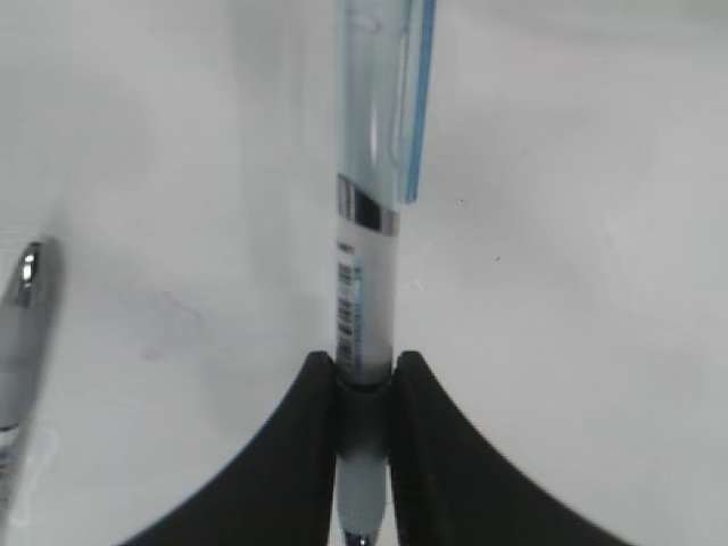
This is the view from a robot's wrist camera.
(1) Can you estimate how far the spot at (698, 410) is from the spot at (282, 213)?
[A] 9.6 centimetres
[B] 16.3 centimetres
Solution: B
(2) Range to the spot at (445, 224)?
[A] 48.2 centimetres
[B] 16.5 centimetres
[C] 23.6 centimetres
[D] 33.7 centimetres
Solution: B
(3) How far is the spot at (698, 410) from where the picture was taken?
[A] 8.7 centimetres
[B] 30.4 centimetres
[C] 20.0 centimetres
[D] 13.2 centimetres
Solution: C
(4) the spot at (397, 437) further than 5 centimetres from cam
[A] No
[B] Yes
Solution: B
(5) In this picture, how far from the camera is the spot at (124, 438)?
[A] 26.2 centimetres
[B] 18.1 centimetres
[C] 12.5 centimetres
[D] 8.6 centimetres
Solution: B
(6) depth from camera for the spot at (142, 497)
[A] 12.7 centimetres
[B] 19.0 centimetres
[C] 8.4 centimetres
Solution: B
